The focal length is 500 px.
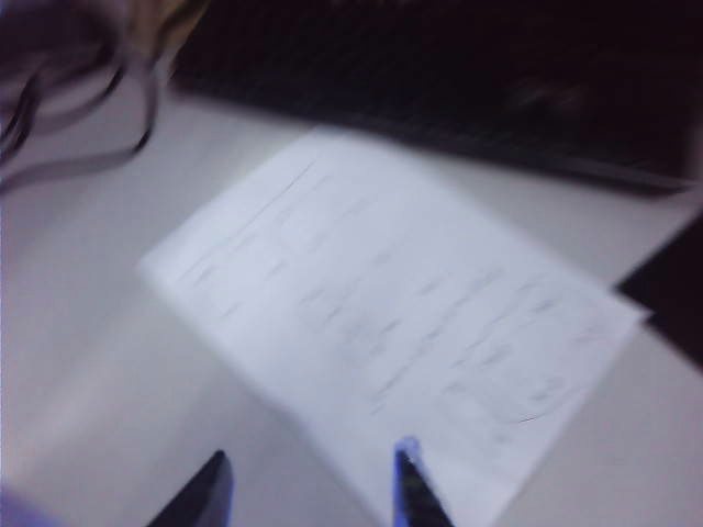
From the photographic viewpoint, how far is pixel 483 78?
1.292 feet

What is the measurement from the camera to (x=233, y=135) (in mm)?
431

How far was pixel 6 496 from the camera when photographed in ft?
0.955

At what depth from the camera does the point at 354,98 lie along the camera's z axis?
39.6 centimetres

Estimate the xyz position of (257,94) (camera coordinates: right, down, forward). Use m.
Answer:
(-0.083, -0.139, 0.415)

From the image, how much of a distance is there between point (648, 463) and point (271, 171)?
327 mm

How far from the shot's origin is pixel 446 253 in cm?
36.3

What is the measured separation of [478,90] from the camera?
390 mm

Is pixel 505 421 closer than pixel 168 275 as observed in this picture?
Yes

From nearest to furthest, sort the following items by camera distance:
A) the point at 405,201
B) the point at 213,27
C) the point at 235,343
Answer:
the point at 235,343, the point at 405,201, the point at 213,27

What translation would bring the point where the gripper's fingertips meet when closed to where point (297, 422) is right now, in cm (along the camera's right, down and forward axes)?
(-2.8, 6.1, 21.1)

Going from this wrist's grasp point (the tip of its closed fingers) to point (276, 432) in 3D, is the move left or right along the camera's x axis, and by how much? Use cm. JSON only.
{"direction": "left", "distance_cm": 4.1}

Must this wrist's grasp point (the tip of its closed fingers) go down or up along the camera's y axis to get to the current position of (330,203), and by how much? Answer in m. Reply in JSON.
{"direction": "up", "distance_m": 0.083}

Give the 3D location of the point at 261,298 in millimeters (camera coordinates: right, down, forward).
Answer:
(-67, 25, 351)

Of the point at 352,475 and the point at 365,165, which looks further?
the point at 365,165

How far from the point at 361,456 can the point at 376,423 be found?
21mm

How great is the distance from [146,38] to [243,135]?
0.140m

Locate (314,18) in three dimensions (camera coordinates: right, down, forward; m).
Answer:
(-0.037, -0.212, 0.437)

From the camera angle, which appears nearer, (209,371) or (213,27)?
(209,371)

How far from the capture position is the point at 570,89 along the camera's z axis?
382 millimetres

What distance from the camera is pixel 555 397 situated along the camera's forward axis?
30.7 centimetres

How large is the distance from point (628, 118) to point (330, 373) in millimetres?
283

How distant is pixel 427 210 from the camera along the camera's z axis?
38.3 centimetres

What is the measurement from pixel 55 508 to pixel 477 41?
1.441ft

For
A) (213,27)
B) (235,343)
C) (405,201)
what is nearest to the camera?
(235,343)

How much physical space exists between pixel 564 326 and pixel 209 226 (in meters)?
0.265

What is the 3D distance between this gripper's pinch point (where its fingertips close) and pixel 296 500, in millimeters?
214
